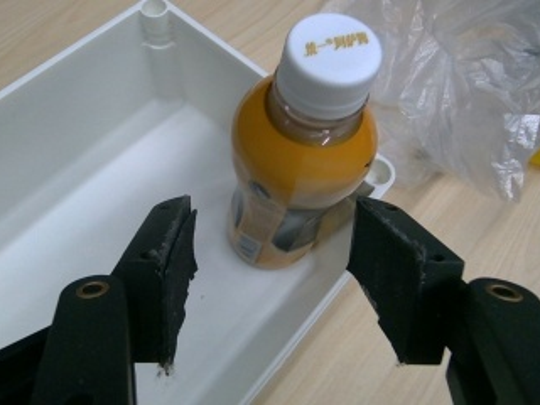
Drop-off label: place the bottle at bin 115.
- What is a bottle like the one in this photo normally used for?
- It is normally used to hold a drink.
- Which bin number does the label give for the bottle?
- Bin 115.
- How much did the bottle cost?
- Can't tell from the photo.
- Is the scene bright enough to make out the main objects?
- Yes, the lighting is bright enough to see the main objects clearly.
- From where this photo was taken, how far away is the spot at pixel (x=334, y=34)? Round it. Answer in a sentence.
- It's 4 inches away.
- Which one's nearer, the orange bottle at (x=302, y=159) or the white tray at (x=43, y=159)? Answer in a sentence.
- The orange bottle is in front.
